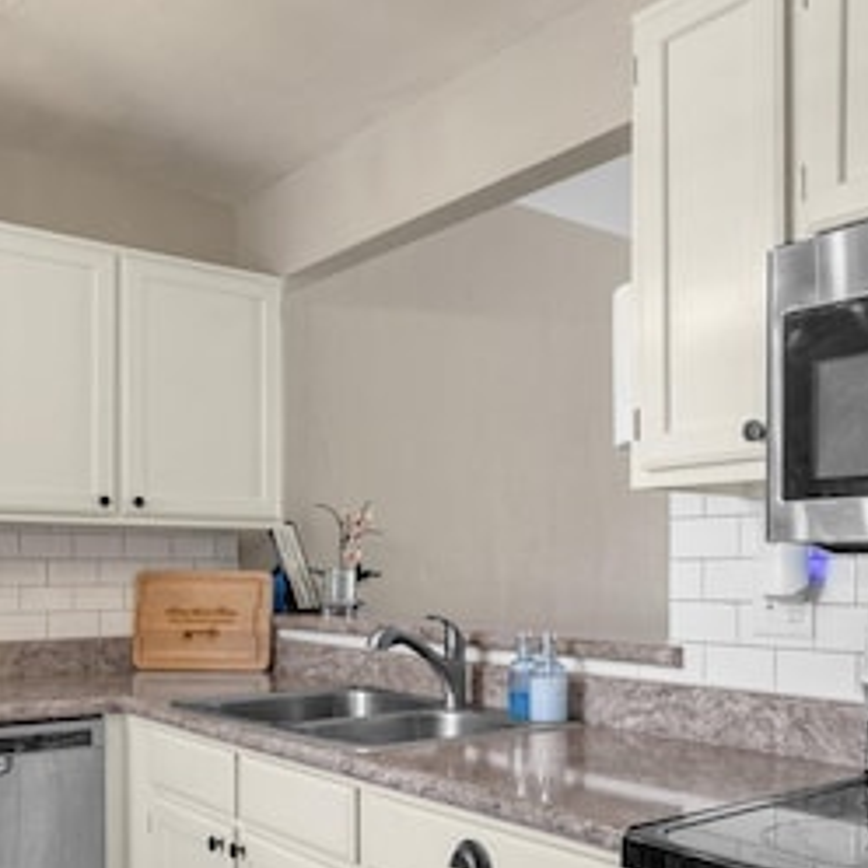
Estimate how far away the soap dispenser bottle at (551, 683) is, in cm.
222.5
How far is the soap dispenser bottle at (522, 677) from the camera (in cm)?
226.2
